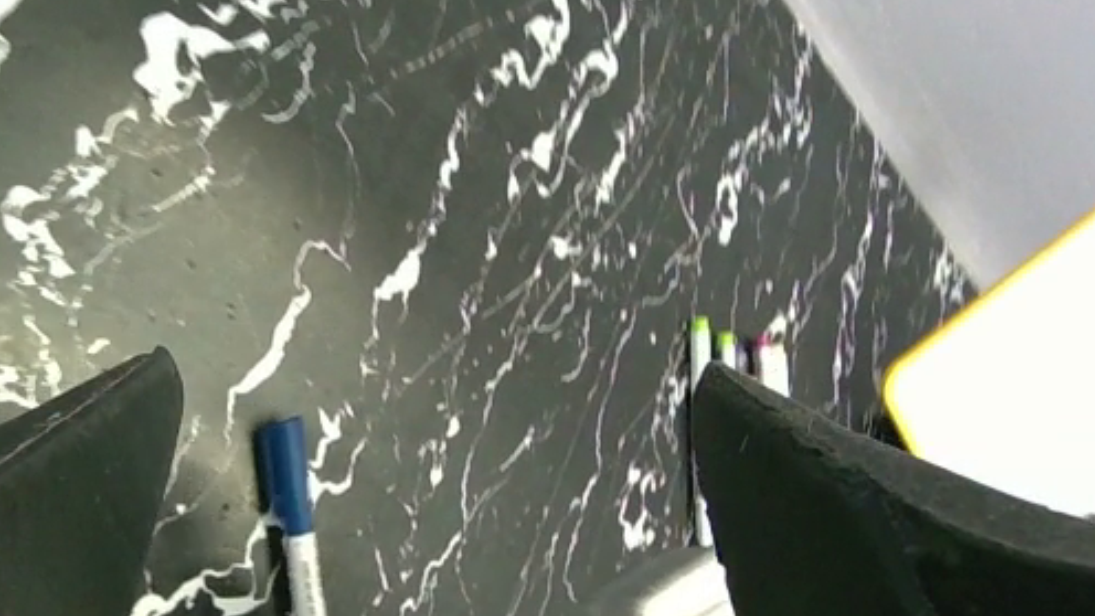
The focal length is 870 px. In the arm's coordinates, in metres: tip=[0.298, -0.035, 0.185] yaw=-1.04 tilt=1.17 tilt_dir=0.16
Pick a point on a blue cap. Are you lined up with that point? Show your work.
Blue cap: pixel (283, 440)
Going straight down, the gripper lands at: (94, 393)
Error right in the picture ~ 0.064 m
Error up in the picture ~ -0.016 m
Picture right, in the arm's axes = (cos(yaw), sin(yaw)) = (cos(-1.04), sin(-1.04)) = (0.506, -0.862)
Picture up, in the arm's axes = (-sin(yaw), cos(yaw)) = (0.862, 0.506)
Move = error right * picture right + error up * picture up = 0.064 * (0.506, -0.862) + (-0.016) * (0.862, 0.506) = (0.019, -0.063) m
New position = tip + move = (0.298, -0.035) + (0.019, -0.063) = (0.317, -0.098) m
Length of the move = sqrt(0.019**2 + (-0.063)**2) = 0.066 m
Lined up (within 0.02 m)? 0.066 >= 0.02, so no
